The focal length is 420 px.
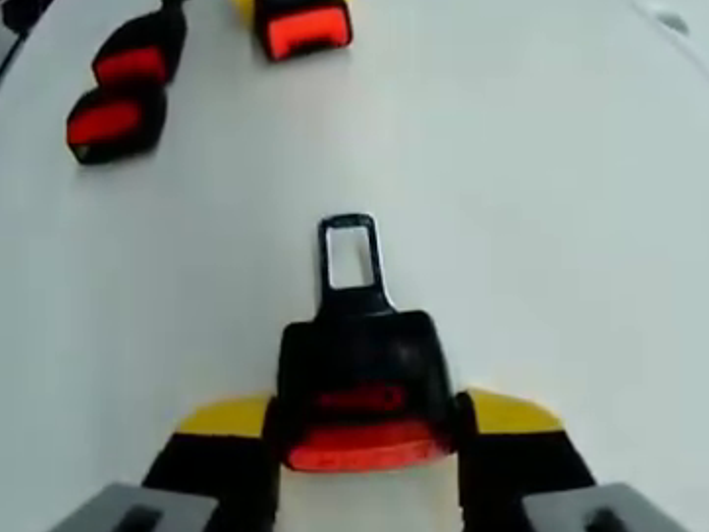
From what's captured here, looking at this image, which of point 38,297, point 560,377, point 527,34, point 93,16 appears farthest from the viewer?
point 93,16

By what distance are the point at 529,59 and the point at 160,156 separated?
21.7 cm

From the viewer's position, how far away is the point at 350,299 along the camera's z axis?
0.134 m

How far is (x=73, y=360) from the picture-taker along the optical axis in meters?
0.143

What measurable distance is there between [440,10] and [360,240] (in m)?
0.189

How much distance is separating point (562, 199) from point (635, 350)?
7.3 centimetres

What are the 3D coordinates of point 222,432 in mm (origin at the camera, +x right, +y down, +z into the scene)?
(-30, 40, 88)

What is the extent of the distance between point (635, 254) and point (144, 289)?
0.685ft

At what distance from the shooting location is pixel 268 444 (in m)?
0.087

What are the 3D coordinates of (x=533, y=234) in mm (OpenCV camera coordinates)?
(73, -11, 159)

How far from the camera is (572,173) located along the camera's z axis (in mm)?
171

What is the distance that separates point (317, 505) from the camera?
119 mm

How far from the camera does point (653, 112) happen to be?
190mm

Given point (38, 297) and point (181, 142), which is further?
point (181, 142)

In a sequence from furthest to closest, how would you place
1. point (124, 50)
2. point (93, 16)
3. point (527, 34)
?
point (93, 16) → point (527, 34) → point (124, 50)

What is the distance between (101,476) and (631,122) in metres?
0.304

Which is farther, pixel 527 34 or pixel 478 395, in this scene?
pixel 527 34

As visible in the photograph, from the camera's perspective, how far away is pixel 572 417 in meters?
0.126

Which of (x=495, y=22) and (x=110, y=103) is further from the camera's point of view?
(x=495, y=22)

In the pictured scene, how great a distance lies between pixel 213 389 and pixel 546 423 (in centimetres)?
10.8

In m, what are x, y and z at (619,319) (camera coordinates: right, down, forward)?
(0.104, 0.024, 0.140)

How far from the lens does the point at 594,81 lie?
202 millimetres

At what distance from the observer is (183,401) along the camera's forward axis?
0.136m
